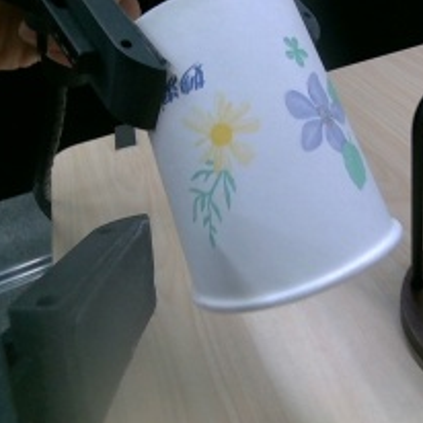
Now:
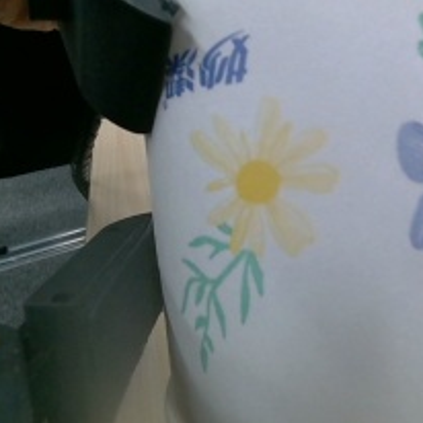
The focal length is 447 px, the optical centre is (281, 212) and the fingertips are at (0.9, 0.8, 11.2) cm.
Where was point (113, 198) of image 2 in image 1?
[75, 215]
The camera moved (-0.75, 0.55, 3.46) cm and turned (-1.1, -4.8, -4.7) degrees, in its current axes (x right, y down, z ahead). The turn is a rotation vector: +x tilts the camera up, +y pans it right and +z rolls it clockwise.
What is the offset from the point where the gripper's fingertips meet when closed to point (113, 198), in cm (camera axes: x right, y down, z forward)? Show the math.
Match in image 1: (75, 215)
Lens distortion: small
Corrected for the turn = (75, 215) rotated by (1.1, 4.8, 4.7) degrees = (119, 192)
Disparity in x = 119 − 113 = 6 px, too small to triangulate
Depth ≈ 32.4 cm
Right of the camera = (x − centre x) × depth ÷ focal length = (113 − 281) × 32.4 ÷ 447 = -12.2 cm
Down from the camera = (y − centre y) × depth ÷ focal length = (198 − 212) × 32.4 ÷ 447 = -1.0 cm
From the fingertips = (right, down, depth) − fingertips = (-12.2, -1.0, 32.4) − (0.9, 0.8, 11.2) = (-13.1, -1.8, 21.2) cm
Would the fingertips close on that exact spot? no
